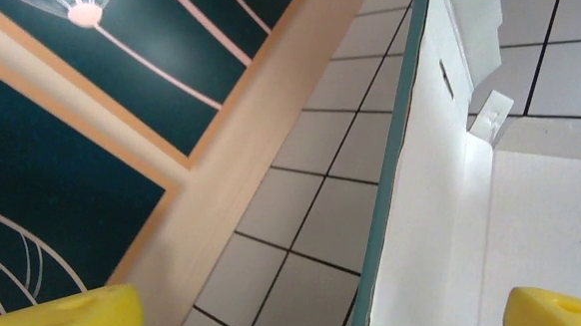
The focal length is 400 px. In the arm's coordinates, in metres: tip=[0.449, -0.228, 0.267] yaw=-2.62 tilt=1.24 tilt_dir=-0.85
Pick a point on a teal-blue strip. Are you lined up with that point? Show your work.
Teal-blue strip: at (411, 52)
Where the gripper would land if lowered vertically: below the image
Offset right in the image ≈ 0.034 m
Offset up in the image ≈ 0.106 m
Image right, in the arm's axes = (cos(yaw), sin(yaw)) = (cos(-2.62), sin(-2.62)) = (-0.867, -0.498)
Image up, in the arm's axes = (-sin(yaw), cos(yaw)) = (0.498, -0.867)
Move = offset right × image right + offset up × image up = 0.034 × (-0.867, -0.498) + 0.106 × (0.498, -0.867) = (0.023, -0.109) m
Goal = tip + move = (0.449, -0.228) + (0.023, -0.109) = (0.472, -0.337) m
Distance to move = √(0.023² + (-0.109)²) = 0.111 m
Lined up (within 0.02 m)? 0.111 ≥ 0.02, so no
